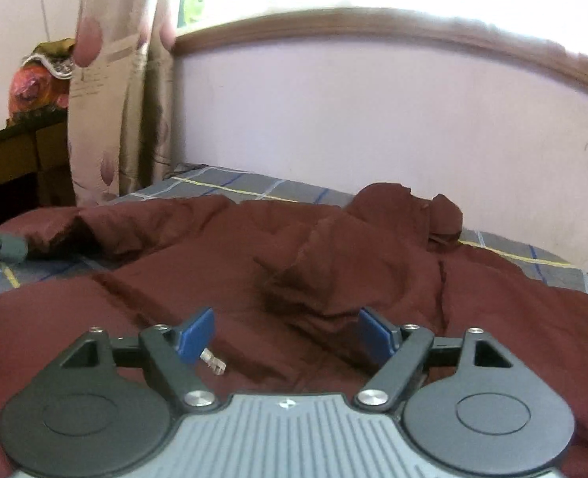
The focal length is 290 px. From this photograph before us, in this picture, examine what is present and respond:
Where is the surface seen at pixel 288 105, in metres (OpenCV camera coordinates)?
(-0.010, -0.296, 0.602)

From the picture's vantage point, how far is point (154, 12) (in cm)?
52.4

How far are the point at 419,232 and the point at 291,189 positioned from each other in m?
0.301

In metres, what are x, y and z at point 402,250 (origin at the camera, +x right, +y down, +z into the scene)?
(0.099, 0.011, 0.255)

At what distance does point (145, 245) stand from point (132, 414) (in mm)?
304

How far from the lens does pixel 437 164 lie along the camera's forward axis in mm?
502

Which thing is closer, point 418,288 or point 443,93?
point 418,288

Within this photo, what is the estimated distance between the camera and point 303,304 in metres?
0.214

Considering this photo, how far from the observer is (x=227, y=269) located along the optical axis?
270 mm

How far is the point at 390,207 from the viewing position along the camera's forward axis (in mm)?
398

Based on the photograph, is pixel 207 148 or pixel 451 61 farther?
pixel 207 148

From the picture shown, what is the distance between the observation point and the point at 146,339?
3.07 inches

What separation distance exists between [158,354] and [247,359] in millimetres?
121

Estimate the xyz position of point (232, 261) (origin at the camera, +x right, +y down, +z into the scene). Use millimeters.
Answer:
(-60, 22, 282)

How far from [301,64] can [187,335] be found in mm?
611

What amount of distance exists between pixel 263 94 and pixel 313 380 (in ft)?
2.035

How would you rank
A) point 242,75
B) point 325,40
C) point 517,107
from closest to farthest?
point 517,107, point 325,40, point 242,75

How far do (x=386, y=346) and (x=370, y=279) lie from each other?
0.138 m

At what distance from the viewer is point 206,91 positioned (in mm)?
684

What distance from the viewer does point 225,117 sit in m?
0.692

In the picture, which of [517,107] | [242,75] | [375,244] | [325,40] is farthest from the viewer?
[242,75]

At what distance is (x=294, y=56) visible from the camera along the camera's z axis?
21.42 inches
